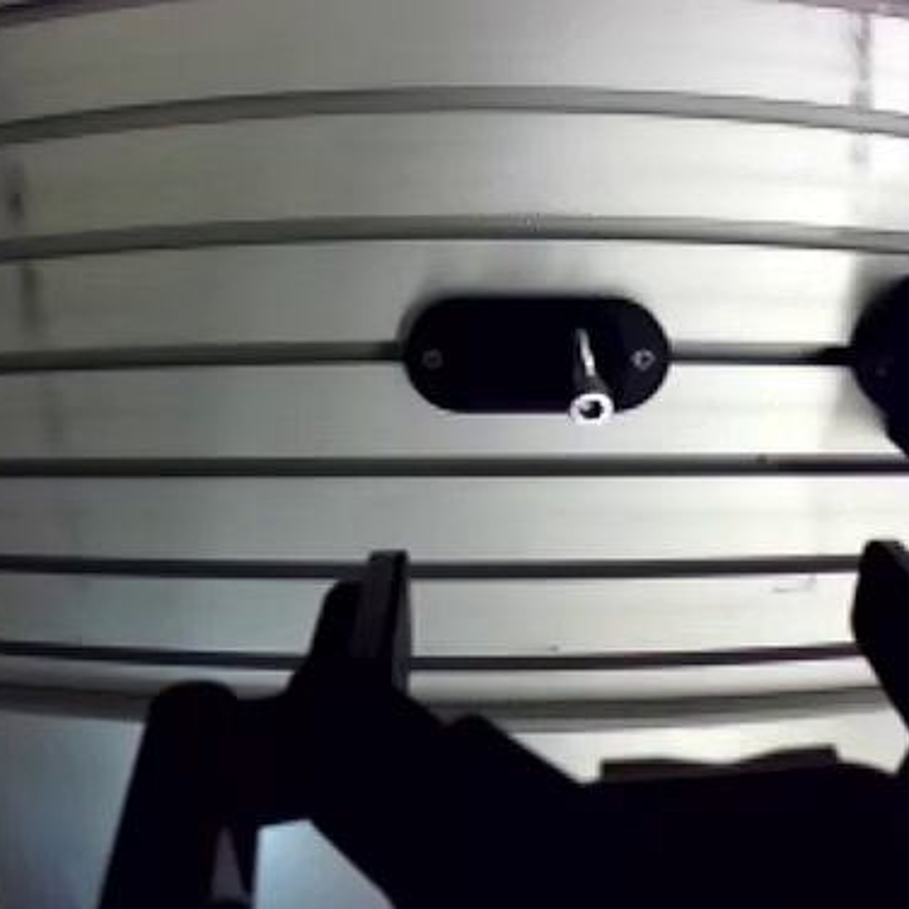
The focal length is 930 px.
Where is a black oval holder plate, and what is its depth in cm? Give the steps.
Pixel: (494, 361)
Edge pixels: (404, 354), (668, 354)
Apparent size = 668 - 404 = 264 px
True size ≈ 10.3 cm
Distance = focal length × true size / apparent size = 930 × 10.3 / 264 = 36.3 cm
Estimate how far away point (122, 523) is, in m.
0.398
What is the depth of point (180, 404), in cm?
37.7
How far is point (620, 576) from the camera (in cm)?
41.1
